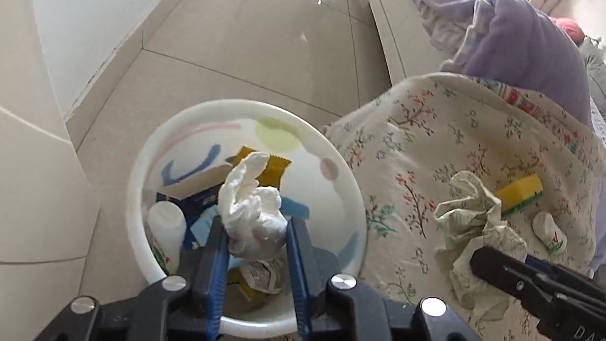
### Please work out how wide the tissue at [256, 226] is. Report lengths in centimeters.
2.4 centimeters.

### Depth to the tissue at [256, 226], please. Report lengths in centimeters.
11.0 centimeters.

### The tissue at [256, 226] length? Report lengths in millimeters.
41 millimeters.

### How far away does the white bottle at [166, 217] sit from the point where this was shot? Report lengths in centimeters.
24.5 centimeters.

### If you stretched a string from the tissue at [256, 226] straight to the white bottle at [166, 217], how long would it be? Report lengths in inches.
6.2 inches.

